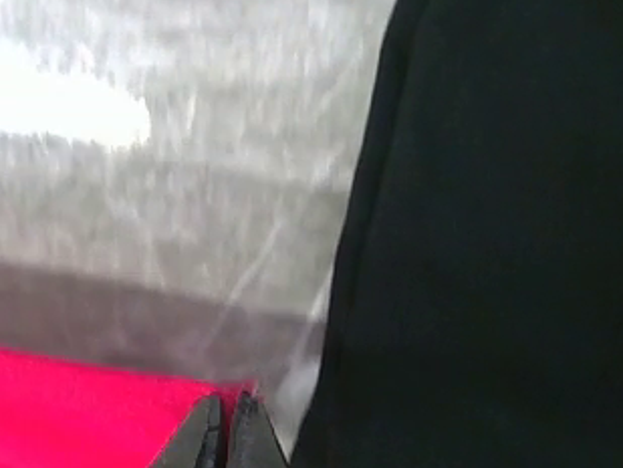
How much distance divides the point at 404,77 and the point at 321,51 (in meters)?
0.027

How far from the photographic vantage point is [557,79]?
0.189m

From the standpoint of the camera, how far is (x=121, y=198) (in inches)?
8.54

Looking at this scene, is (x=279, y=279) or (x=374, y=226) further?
(x=279, y=279)

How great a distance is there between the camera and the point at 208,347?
0.724 ft

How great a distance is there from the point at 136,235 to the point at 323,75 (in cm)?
6.6

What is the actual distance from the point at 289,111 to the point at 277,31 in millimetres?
21

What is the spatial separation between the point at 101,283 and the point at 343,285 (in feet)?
0.230

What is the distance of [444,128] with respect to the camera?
0.629ft

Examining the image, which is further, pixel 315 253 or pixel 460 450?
pixel 315 253

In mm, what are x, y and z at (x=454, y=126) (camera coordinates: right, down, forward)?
(33, -25, 192)

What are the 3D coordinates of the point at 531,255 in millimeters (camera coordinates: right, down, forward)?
(52, 5, 194)

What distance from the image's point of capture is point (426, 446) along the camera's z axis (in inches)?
7.63

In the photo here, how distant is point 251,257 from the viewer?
217 millimetres

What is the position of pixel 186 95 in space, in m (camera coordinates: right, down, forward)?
(-0.033, -0.036, 0.213)

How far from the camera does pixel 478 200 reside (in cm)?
19.3

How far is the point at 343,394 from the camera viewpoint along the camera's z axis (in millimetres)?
192

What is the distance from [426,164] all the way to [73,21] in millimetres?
100

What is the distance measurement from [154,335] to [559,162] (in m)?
0.115

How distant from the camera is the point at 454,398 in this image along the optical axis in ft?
0.644
